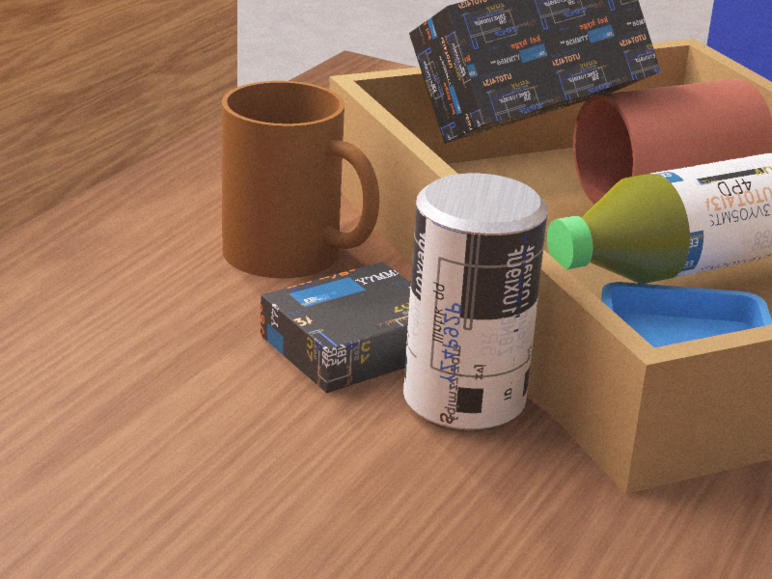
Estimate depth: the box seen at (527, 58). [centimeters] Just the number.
92.5

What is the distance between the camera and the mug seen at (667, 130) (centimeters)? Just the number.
95.6

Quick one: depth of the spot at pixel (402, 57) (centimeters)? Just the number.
386.1

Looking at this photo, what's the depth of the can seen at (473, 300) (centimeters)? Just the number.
72.5

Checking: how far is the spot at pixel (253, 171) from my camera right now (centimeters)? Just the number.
87.4

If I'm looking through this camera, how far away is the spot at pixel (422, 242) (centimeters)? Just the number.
73.0

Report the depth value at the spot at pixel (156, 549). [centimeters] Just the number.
66.9

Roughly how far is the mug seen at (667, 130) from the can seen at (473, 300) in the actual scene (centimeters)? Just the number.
29.2

